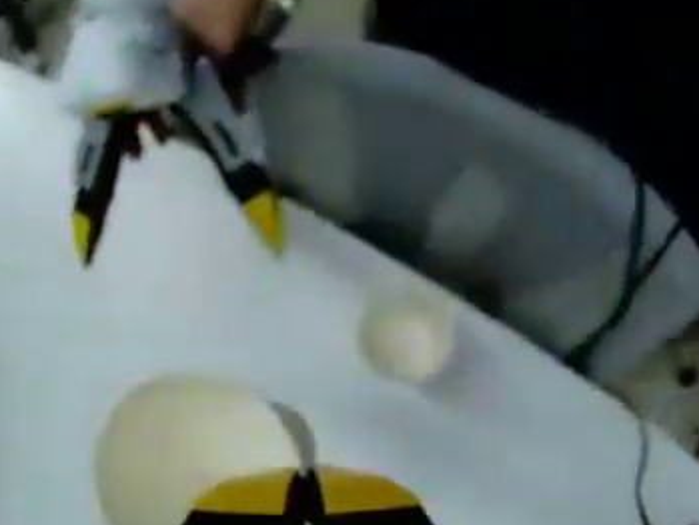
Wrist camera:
[request] How far does the grey chair at (473, 195) lie from the point of view of this shot?
A) 7.2 inches
B) 47.4 inches
C) 13.5 inches
D) 25.3 inches
[reply] C) 13.5 inches
[request] How far does the table at (11, 237) lie from the point of view of this shot?
A) 14.3 inches
B) 20.1 inches
C) 10.2 inches
D) 28.1 inches
[reply] B) 20.1 inches
[request] How far does the spot at pixel (487, 185) lie from the point of view of this shot?
A) 12.9 inches
B) 7.9 inches
C) 4.8 inches
[reply] A) 12.9 inches
[request] How far does the white paper cup at (193, 459) lie from the point of view of this shot?
A) 4.1 inches
B) 5.9 inches
[reply] A) 4.1 inches
